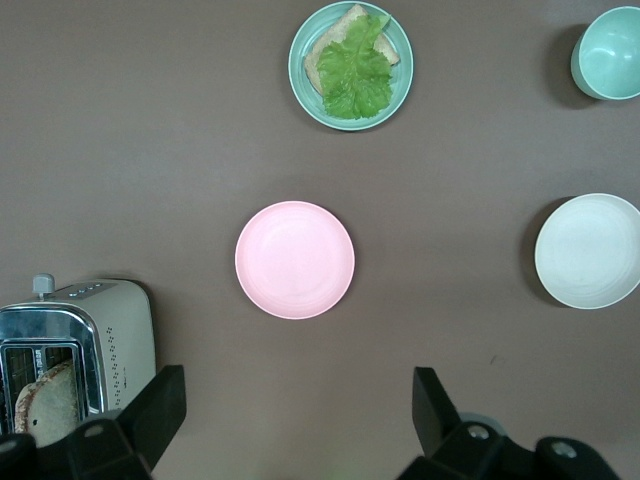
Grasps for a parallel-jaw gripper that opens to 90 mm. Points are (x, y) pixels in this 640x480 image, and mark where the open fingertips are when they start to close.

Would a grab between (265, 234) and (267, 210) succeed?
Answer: No

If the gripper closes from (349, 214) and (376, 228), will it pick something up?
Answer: No

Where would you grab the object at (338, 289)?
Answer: [[326, 272], [354, 283]]

